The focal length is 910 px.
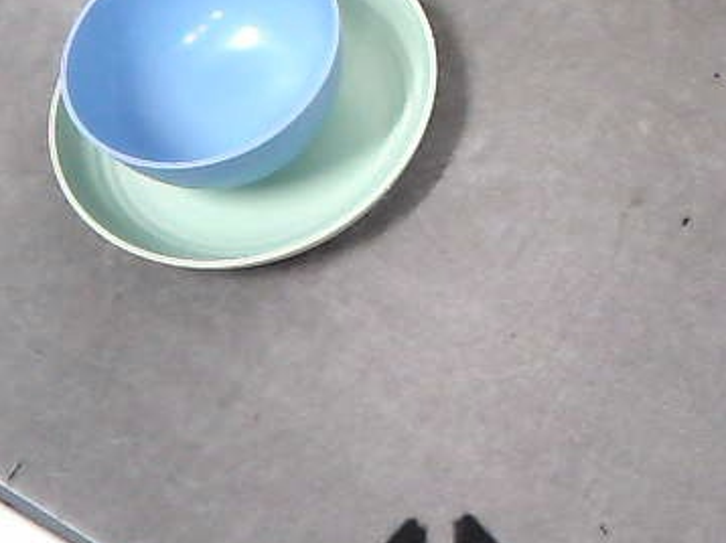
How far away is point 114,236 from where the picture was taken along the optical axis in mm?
457

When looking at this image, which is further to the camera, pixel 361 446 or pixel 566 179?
pixel 566 179

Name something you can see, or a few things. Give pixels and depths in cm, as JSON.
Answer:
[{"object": "bowl", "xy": [201, 49], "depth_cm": 49.3}, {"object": "plate", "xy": [370, 112], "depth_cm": 46.6}]

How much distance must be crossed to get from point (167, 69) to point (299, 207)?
0.345 feet

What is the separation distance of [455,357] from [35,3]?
1.108 ft

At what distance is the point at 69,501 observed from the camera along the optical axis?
1.379 feet

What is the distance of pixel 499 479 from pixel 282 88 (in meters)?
0.230

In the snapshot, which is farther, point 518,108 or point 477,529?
point 518,108

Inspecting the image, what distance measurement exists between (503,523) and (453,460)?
35mm

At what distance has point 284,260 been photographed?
0.453 metres

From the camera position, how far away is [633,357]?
0.393m

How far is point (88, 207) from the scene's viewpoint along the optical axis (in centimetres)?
47.3

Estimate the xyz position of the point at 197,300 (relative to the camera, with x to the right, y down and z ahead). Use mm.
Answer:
(-80, 15, 453)

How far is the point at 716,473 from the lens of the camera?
36.4 cm

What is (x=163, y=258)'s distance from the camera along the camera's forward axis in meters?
0.442

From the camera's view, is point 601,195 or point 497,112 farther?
point 497,112

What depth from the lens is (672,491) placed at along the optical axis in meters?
0.365

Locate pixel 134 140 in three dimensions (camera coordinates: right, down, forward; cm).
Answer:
(-11.0, -6.3, 46.3)
